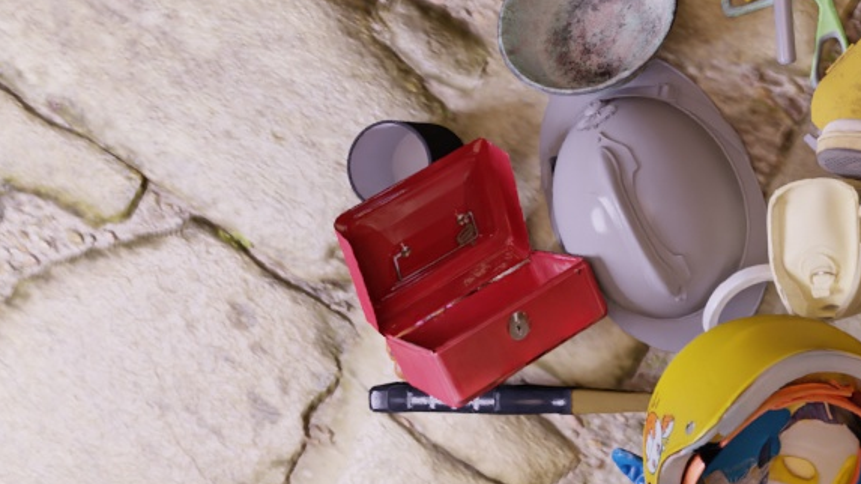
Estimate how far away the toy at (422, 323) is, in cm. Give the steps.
Edges: (385, 343), (473, 294)
Real size ≈ 8.9 cm
Apparent size = √((473 − 385)² + (343 − 294)²) = 101 px
Focal length ≈ 1380 px
Distance = focal length × real size ÷ apparent size = 1380 × 8.9 ÷ 101 = 121.6 cm
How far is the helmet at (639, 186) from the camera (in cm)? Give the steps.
Edges: (547, 101), (702, 329)
Real size ≈ 22.6 cm
Apparent size = √((702 − 547)² + (329 − 101)²) = 276 px
Distance = focal length × real size ÷ apparent size = 1380 × 22.6 ÷ 276 = 113.0 cm
